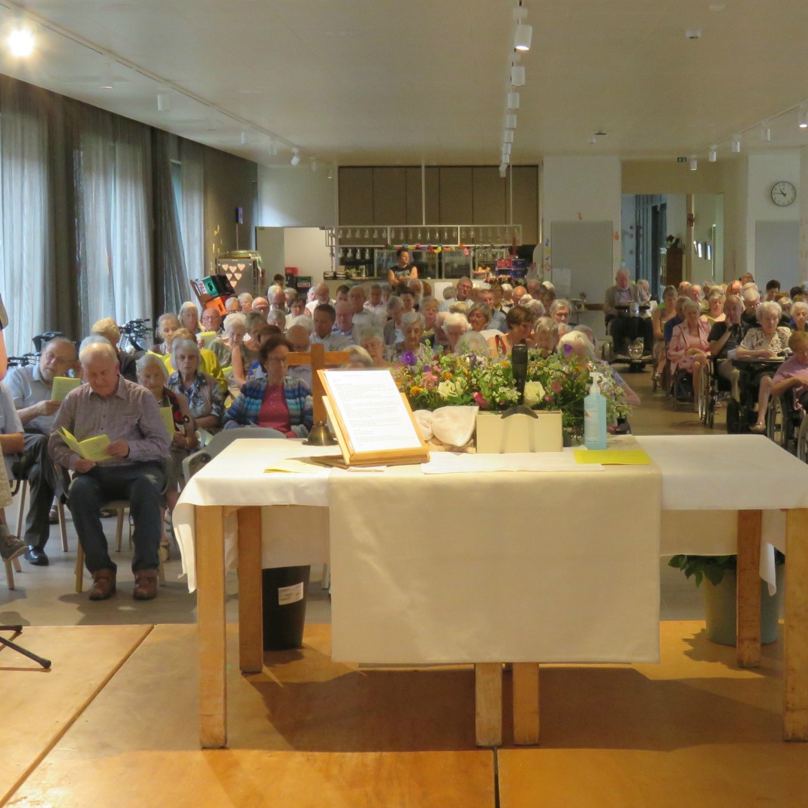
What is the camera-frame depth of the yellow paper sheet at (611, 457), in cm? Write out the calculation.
Edge pixels: (573, 456), (649, 457)
Real size parallel to the image plane ≈ 21.6 cm
Size in pixels = √((649 − 573)² + (457 − 456)²) = 76 px
Focal length ≈ 1260 px
Distance = focal length × real size ÷ size in pixels = 1260 × 21.6 ÷ 76 = 358.1 cm
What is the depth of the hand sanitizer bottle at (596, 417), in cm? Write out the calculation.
Edge pixels: (594, 376), (594, 450)
Real size parallel to the image plane ≈ 21.8 cm
Size in pixels = 450 − 376 = 74 px
Distance = focal length × real size ÷ size in pixels = 1260 × 21.8 ÷ 74 = 371.2 cm
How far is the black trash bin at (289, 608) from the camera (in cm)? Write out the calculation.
Edge pixels: (286, 567), (286, 650)
Real size parallel to the image plane ≈ 28.5 cm
Size in pixels = 650 − 567 = 83 px
Distance = focal length × real size ÷ size in pixels = 1260 × 28.5 ÷ 83 = 432.7 cm
